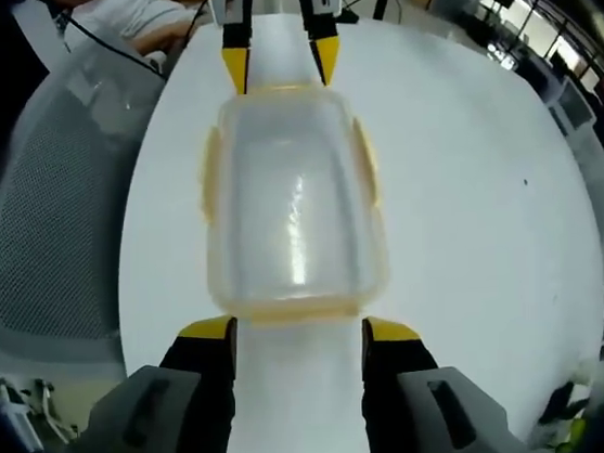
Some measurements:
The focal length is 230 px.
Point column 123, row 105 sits 8.6in from the camera.
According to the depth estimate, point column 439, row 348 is 6.8in from the camera.
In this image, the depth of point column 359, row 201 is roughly 8.5in.
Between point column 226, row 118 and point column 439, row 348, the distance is 13.5in.
